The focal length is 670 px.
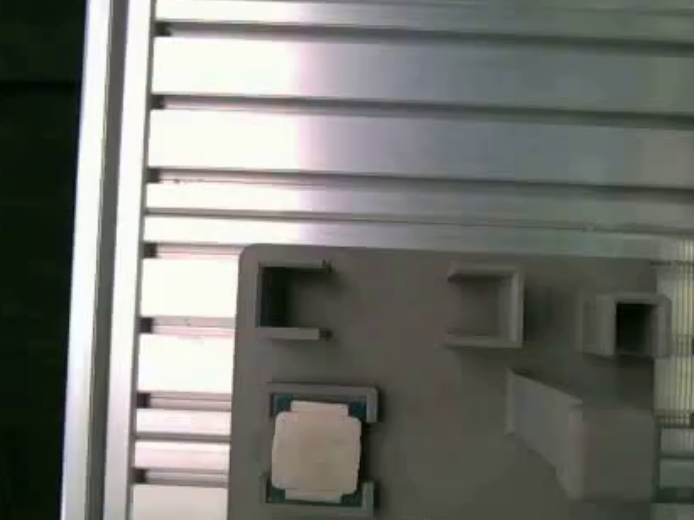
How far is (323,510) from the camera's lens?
12.99 inches

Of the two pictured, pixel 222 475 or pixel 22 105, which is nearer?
pixel 222 475

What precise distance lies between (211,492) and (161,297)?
106 millimetres

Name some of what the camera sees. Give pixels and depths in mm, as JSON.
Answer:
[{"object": "cpu", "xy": [314, 448], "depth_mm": 329}]

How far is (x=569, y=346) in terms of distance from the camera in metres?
0.342

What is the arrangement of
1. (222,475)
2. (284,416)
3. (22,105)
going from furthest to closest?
(22,105) > (222,475) > (284,416)

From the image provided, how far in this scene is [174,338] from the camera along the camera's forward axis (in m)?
0.359

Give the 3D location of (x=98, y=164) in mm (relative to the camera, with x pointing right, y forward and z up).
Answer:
(-132, 366, 51)

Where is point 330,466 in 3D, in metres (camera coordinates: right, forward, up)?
(-0.008, 0.329, -0.103)

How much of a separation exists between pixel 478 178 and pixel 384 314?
0.089 meters

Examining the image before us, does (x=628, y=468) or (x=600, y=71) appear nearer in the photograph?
(x=628, y=468)

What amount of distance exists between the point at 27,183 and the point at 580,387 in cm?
115.1

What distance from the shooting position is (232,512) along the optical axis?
342mm

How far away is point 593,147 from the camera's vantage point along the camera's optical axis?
356 mm

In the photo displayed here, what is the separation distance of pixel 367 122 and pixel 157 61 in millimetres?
118

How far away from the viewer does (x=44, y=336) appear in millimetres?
1211

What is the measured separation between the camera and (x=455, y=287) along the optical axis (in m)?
0.346

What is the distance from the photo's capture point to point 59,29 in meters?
1.255
